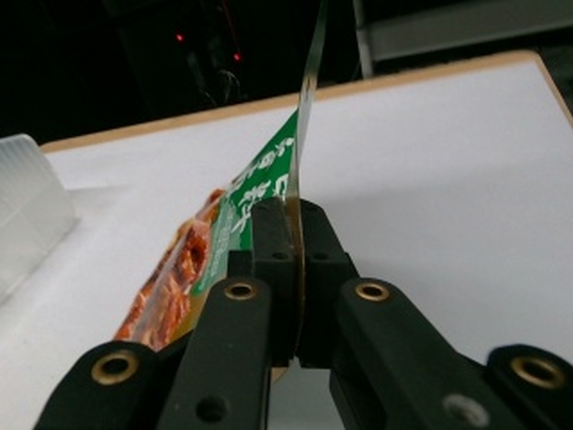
Between the spot at pixel (278, 108) and the spot at pixel (314, 287), the object deeper in the scene is the spot at pixel (278, 108).
From the look of it, the spot at pixel (0, 131) is 120.6 cm from the camera.
The spot at pixel (550, 282) is at a depth of 19.7 cm.
From where the picture was taken, the spot at pixel (165, 25) is about 143.8 cm away.
Of the two, the spot at pixel (248, 40) and the spot at pixel (206, 192), the farther is the spot at pixel (248, 40).
The Euclidean distance from the spot at pixel (314, 287) to the spot at pixel (550, 282) measures 16.9 cm.
As the crow flies, the spot at pixel (278, 108) to the spot at pixel (206, 192) is 15.9 cm.
